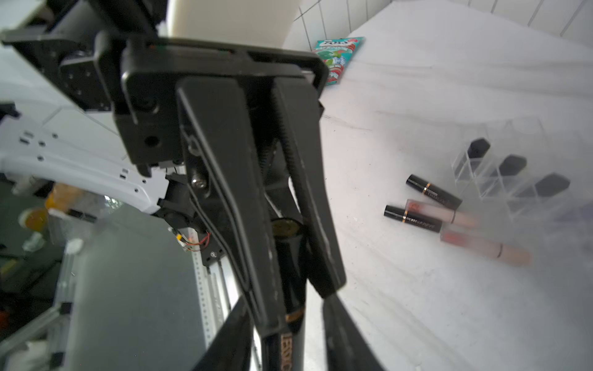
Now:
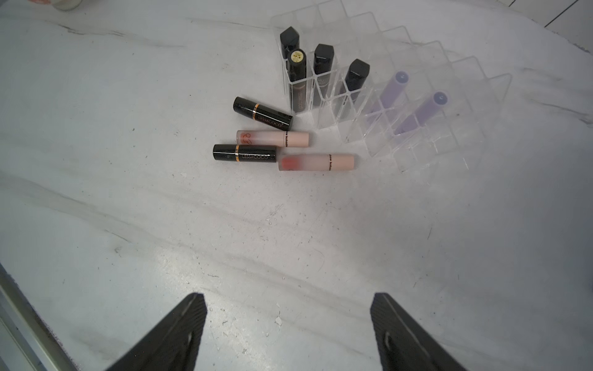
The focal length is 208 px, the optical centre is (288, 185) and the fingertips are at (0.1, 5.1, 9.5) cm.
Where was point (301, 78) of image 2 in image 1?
[484, 175]
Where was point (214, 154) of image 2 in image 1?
[385, 212]
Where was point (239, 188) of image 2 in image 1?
[399, 243]
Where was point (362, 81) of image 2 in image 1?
[558, 191]
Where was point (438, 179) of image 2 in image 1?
out of view
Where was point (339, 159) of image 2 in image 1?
[511, 251]
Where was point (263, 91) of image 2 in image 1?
[433, 174]
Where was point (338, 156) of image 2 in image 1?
[510, 248]
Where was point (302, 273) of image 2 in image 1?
[450, 340]
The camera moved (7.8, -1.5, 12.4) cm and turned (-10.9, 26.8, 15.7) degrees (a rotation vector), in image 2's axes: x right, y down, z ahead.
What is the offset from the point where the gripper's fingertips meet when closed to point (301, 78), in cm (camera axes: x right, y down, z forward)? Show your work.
Match in image 1: (484, 175)
Lens distortion: small
With the camera's turn undone = (484, 175) rotated by (10.9, -26.8, -15.7) degrees = (342, 111)
Parallax in x = 342 - 301 = 41 px
Pixels from centre = 342 - 288 = 54 px
Depth = (focal length × move right - pixels from centre × move ahead) / parallax = (208 × 7.8 - 54 × 12.4) / 41 = (1622.4 - 669.6) / 41 = 952.8 / 41 = 23.2 cm
Right of the camera ≈ 1.5 cm
Down from the camera ≈ -11.2 cm
Offset = (right, down, depth) - fingertips = (1.5, -11.2, 23.2) - (0.1, 5.1, 9.5) = (1.4, -16.3, 13.7) cm
Between the fingers? no
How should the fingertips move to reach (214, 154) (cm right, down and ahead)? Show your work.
Match in image 1: (385, 212)
Lens distortion: small
With the camera's turn undone = (385, 212) rotated by (10.9, -26.8, -15.7) degrees = (280, 159)
Parallax in x = 280 - 214 = 66 px
Pixels from centre = 280 - 288 = -8 px
Depth = (focal length × move right - pixels from centre × move ahead) / parallax = (208 × 7.8 - (-8) × 12.4) / 66 = (1622.4 - (-99.2)) / 66 = 1721.6 / 66 = 26.1 cm
Right of the camera ≈ -9.3 cm
Down from the camera ≈ -3.7 cm
Offset = (right, down, depth) - fingertips = (-9.3, -3.7, 26.1) - (0.1, 5.1, 9.5) = (-9.4, -8.8, 16.6) cm
Between the fingers? no
